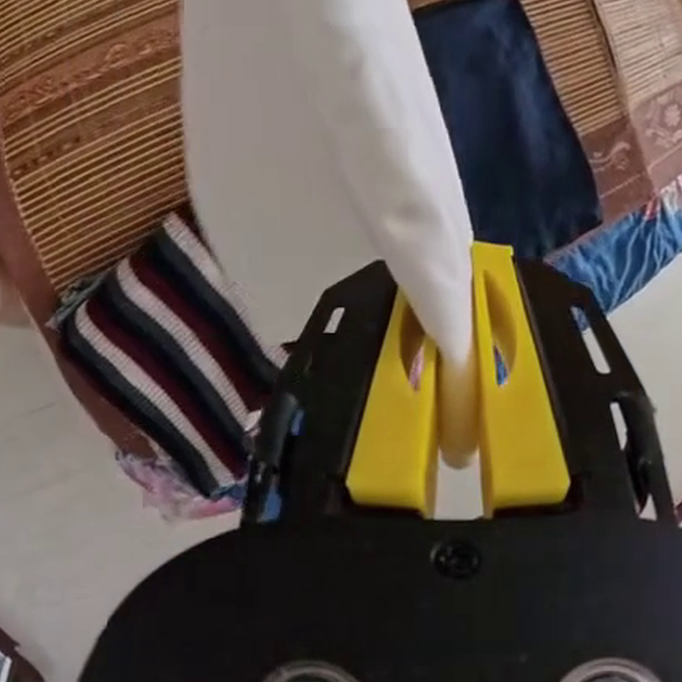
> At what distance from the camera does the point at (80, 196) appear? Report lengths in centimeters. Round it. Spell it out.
Fifty-three centimetres
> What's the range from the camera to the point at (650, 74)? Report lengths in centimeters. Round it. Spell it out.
Fifty-seven centimetres
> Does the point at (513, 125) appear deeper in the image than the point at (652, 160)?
No
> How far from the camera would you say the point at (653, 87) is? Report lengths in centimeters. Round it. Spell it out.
Fifty-eight centimetres
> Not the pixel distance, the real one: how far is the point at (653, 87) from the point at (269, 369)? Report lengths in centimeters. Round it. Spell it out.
Eighty centimetres
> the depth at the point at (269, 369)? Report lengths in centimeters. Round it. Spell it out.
Fifty-eight centimetres
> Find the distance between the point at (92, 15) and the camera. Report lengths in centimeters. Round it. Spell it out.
Forty-eight centimetres
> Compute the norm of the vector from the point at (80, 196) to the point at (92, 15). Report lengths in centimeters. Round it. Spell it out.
Twenty-five centimetres
